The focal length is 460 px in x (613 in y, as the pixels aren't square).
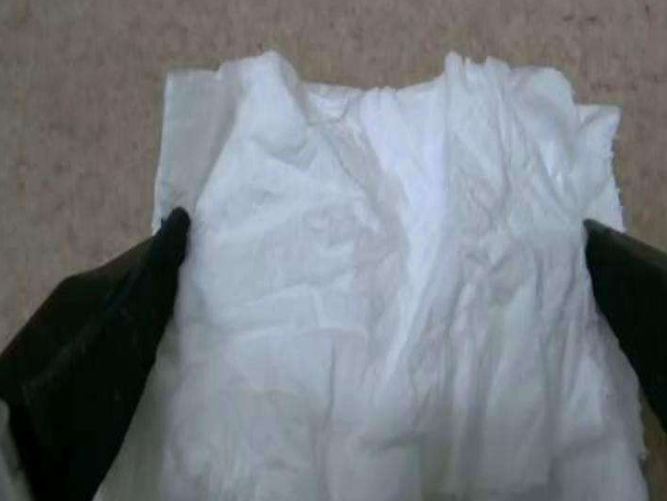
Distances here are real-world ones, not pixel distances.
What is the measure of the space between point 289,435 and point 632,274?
0.08m

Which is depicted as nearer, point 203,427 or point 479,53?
point 203,427

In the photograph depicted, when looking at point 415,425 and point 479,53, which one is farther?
point 479,53

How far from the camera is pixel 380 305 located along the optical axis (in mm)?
117

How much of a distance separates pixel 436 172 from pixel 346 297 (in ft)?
0.12

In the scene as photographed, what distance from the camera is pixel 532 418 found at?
109 millimetres

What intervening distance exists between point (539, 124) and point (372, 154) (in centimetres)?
4.7

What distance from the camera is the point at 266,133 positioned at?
126 mm

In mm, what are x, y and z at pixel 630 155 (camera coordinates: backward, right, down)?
(-137, 93, -22)

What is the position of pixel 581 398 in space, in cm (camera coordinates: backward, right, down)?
(-11.0, 6.1, 2.7)

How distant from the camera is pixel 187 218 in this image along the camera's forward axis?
0.13 meters

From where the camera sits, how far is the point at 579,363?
0.368 feet

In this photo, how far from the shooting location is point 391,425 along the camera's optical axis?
106mm

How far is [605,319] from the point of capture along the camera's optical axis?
113 millimetres

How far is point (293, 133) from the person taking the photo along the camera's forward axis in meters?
0.12

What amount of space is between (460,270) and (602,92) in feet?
0.23

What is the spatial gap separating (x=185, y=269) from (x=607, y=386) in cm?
10.9

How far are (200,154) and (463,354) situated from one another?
0.269 feet

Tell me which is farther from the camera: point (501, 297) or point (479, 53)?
point (479, 53)

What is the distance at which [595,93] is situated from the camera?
0.14m

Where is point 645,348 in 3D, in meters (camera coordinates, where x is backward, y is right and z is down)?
(-0.096, 0.068, 0.016)
